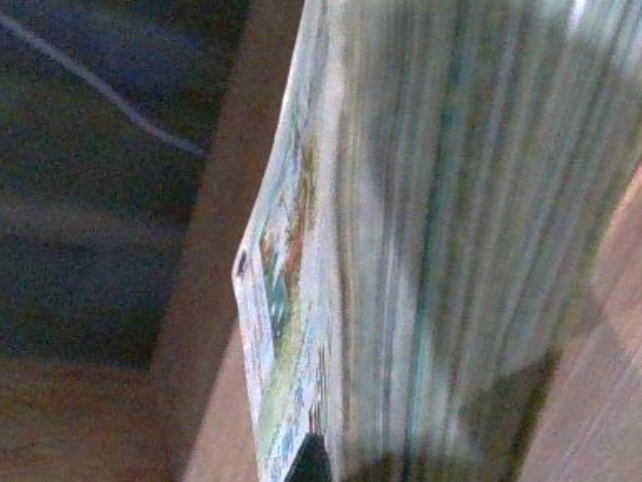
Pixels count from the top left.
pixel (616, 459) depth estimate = 23.3 cm.
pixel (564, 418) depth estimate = 20.9 cm.
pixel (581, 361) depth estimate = 19.8 cm.
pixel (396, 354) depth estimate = 6.0 cm.
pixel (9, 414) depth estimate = 41.3 cm.
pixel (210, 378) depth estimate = 37.6 cm.
